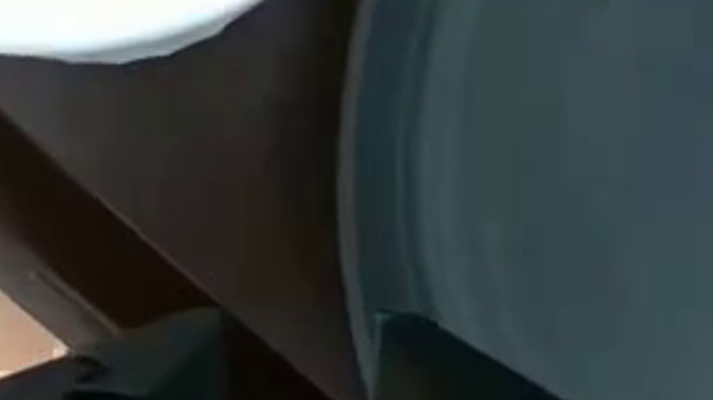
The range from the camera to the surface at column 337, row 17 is 172 mm.
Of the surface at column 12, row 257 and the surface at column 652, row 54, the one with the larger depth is the surface at column 652, row 54.
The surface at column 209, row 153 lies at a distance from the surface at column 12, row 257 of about 45 mm.
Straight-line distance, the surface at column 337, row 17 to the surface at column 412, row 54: 18 mm.
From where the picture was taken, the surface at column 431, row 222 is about 172 mm away.
